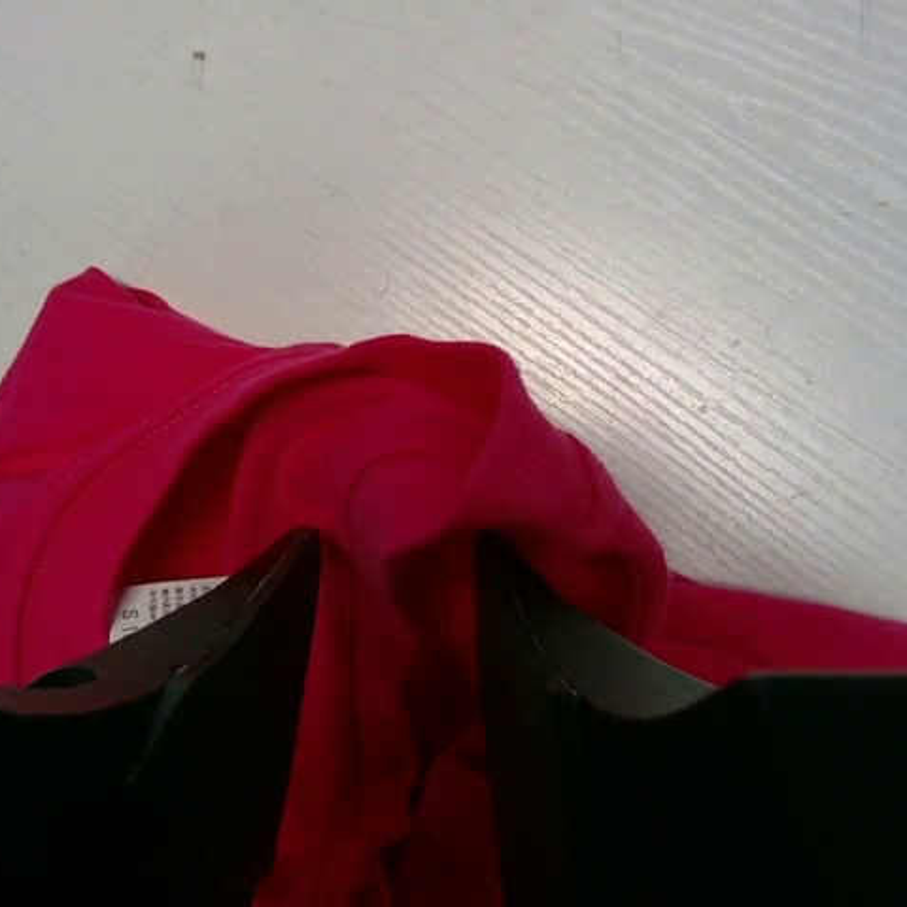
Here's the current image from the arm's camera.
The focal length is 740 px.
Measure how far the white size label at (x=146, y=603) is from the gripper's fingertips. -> ~5.6 cm
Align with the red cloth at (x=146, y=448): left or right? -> left
